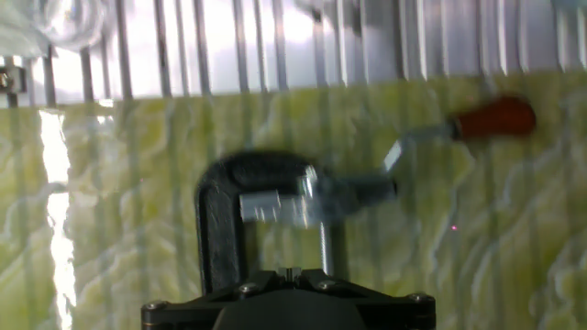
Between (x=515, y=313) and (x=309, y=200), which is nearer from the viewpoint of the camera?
(x=309, y=200)

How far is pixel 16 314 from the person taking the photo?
41.7 centimetres

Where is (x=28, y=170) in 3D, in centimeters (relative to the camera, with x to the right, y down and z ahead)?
(-26.7, 0.9, 41.5)

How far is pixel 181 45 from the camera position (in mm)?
412

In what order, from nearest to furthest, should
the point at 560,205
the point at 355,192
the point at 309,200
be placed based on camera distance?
1. the point at 309,200
2. the point at 355,192
3. the point at 560,205

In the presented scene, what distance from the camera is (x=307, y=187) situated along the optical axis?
1.142 feet

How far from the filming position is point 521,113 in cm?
37.6

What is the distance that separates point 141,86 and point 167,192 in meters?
0.108

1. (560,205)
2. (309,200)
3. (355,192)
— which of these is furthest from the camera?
(560,205)

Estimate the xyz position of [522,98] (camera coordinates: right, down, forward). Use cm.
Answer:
(22.0, -6.1, 40.6)

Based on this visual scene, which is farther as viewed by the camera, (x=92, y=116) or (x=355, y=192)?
(x=92, y=116)

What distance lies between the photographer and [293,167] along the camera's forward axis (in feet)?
1.288

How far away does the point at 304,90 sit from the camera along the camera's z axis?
1.347 feet

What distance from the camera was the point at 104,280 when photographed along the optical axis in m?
0.416

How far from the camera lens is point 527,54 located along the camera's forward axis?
1.333 ft

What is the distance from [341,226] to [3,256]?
13.42 inches

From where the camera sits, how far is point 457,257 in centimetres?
40.9

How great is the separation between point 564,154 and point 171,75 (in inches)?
15.48

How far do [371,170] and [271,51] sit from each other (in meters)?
0.153

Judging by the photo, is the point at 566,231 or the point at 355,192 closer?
the point at 355,192

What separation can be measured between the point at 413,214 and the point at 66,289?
0.353 metres

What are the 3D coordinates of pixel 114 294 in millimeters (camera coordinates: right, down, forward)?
(-182, 133, 416)

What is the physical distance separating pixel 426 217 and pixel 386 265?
0.201 ft
